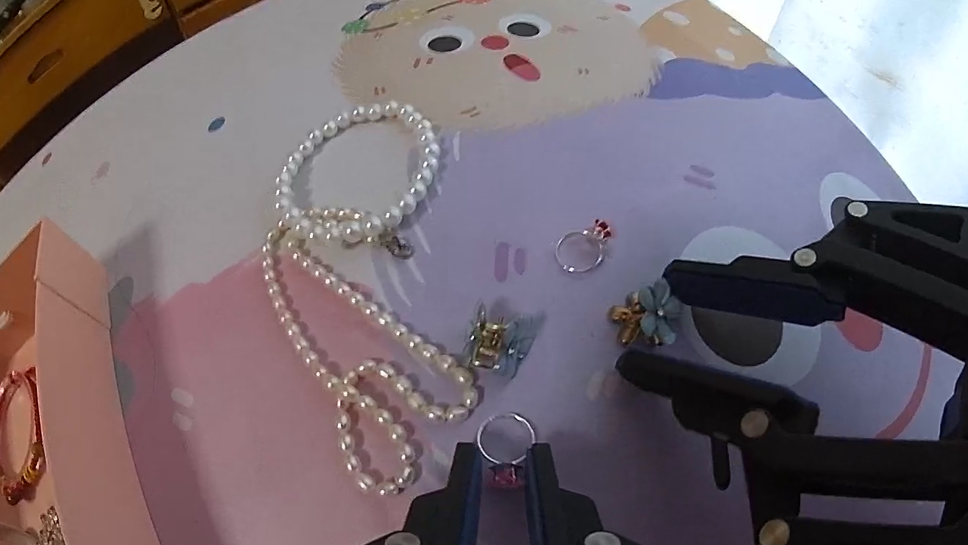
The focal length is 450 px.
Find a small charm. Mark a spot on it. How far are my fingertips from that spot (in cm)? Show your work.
Where the fingertips would meet: at (504, 450), depth ≈ 13.1 cm
Small charm: at (648, 313), depth ≈ 14.5 cm
Forward = object depth − fingertip depth = 14.5 − 13.1 = 1.4 cm
Right of the fingertips ≈ 4.8 cm
Down from the fingertips ≈ -4.1 cm
Distance = √(forward² + right² + down²) = √(1.4² + 4.8² + (-4.1)²) = 6.5 cm
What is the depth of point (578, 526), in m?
0.088
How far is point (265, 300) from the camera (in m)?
0.150
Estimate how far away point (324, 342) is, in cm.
14.5
